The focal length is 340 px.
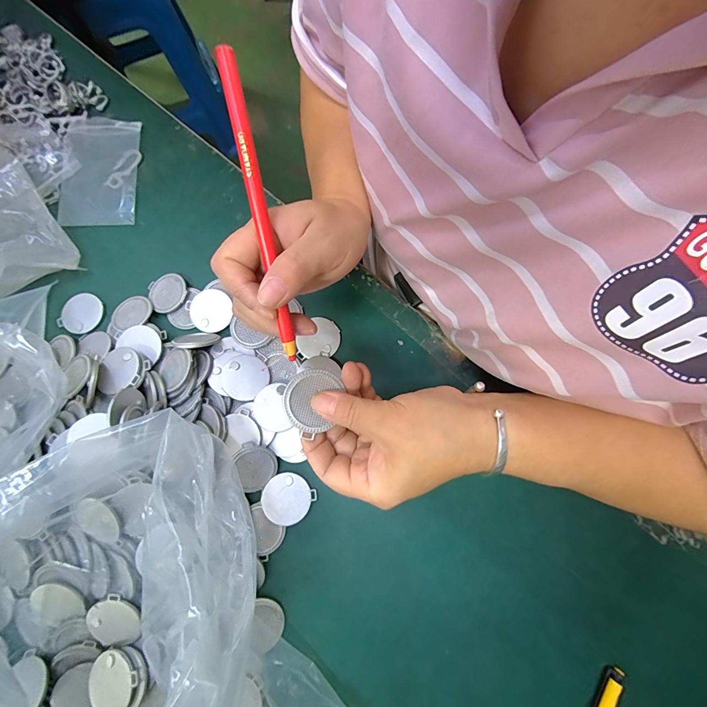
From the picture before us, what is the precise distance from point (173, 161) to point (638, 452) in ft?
1.589

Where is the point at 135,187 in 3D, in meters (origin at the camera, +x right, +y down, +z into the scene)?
(-0.233, -0.177, 0.369)

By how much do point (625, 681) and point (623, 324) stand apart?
0.288 m

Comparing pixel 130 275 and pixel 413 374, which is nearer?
pixel 413 374

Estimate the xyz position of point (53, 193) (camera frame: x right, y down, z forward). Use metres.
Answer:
(-0.324, -0.173, 0.372)

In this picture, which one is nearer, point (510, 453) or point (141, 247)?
point (510, 453)

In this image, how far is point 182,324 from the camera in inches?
13.17

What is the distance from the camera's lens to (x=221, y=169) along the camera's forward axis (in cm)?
37.4

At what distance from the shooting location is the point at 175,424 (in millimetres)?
232

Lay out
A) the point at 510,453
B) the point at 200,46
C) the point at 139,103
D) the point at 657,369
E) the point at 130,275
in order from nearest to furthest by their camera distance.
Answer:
the point at 657,369 → the point at 510,453 → the point at 130,275 → the point at 139,103 → the point at 200,46

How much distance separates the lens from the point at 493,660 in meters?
0.266

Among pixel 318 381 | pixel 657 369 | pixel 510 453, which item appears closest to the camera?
pixel 657 369

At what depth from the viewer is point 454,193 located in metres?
0.185

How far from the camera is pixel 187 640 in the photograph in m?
0.186

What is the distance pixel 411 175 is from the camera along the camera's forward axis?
0.207 m

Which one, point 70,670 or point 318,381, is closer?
point 318,381

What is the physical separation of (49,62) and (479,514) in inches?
26.41

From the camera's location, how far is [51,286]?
34.2 centimetres

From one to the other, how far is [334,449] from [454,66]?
0.712ft

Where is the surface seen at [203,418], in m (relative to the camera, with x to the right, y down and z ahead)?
(-0.127, 0.055, 0.293)

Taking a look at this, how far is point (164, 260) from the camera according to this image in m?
0.350

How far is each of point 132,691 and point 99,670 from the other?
31 mm

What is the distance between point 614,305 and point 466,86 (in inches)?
4.70
